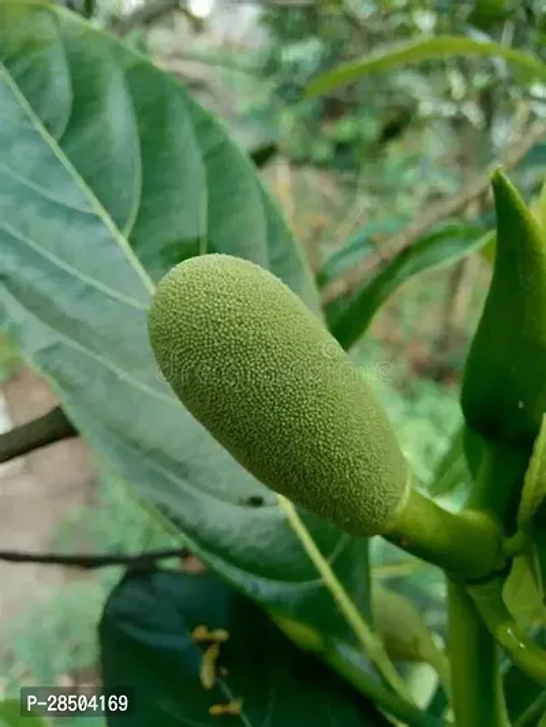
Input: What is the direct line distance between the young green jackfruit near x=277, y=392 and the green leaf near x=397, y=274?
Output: around 5.1 in
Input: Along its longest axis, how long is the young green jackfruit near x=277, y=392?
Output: around 2.1 in
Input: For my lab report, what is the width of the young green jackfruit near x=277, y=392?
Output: around 0.9 in
